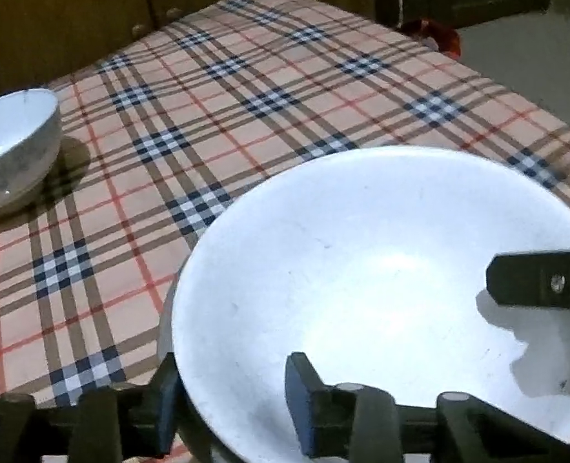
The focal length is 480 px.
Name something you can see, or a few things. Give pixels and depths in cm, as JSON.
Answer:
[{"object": "checked tablecloth", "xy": [273, 86], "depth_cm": 41.7}, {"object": "wide white bowl", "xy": [369, 292], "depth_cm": 19.7}]

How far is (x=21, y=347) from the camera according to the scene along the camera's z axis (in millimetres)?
233

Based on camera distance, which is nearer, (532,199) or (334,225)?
(532,199)

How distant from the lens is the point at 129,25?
2.078 feet

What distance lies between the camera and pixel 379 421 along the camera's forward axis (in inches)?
3.37

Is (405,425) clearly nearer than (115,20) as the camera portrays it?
Yes

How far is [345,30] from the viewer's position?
0.490 metres

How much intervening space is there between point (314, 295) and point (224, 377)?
6.2 centimetres

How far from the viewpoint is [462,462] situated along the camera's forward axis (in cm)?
7.0

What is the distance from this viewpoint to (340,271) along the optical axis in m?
0.198

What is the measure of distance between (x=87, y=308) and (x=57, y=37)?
514 mm

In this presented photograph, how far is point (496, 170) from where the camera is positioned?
7.13 inches

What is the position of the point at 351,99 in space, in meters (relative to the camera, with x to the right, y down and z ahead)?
(0.056, -0.108, 0.384)

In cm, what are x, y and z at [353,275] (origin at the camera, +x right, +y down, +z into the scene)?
(2.9, 1.8, 19.9)

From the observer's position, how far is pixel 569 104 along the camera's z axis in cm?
120.4

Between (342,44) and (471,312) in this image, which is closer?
(471,312)

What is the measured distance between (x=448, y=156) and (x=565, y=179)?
0.494 ft

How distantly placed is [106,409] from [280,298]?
102 millimetres
